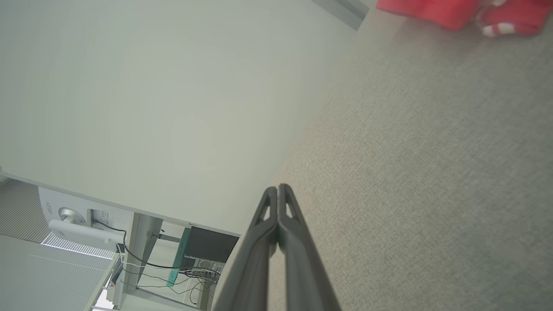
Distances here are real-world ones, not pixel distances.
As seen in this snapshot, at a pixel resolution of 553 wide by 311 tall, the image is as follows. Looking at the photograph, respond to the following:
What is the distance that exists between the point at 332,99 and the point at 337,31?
0.426 m

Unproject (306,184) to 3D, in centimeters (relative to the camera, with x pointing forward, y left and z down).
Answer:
(32.5, -4.6, 1.7)

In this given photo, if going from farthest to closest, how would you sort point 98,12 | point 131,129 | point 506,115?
point 131,129, point 98,12, point 506,115

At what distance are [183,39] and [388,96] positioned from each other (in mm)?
648

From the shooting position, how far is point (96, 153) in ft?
2.633

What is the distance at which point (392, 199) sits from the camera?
0.178 meters

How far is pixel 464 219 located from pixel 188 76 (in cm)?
76.2

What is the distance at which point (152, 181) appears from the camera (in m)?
0.890

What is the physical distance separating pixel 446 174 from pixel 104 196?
3.828ft

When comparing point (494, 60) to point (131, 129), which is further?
point (131, 129)

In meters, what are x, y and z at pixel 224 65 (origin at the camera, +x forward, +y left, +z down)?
(0.667, 0.162, -0.340)

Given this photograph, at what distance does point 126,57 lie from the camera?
2.103 ft

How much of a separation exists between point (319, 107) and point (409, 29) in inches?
6.97

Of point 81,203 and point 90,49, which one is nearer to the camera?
point 90,49

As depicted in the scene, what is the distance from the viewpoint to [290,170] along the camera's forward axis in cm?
41.4

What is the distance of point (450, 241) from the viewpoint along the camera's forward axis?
0.134m

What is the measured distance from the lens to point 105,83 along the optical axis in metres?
0.673

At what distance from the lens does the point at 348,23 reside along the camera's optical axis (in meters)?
0.615

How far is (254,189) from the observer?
0.943 metres

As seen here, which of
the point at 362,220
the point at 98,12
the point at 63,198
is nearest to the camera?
the point at 362,220

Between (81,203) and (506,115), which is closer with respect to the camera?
(506,115)

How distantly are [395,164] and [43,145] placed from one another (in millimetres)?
1150

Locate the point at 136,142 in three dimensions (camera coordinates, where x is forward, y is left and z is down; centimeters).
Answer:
(79.2, 52.5, -11.3)
